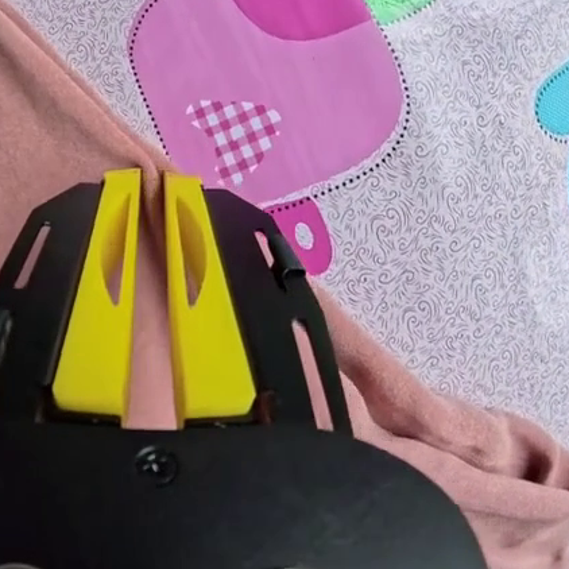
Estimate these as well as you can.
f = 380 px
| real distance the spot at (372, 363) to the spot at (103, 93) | 21.5 cm |
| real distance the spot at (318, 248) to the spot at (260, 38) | 11.7 cm |
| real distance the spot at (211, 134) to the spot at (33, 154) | 11.3 cm |
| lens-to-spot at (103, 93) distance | 18.0 cm |
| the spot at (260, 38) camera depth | 17.5 cm |
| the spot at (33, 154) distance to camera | 18.2 cm |
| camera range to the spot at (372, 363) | 21.0 cm |
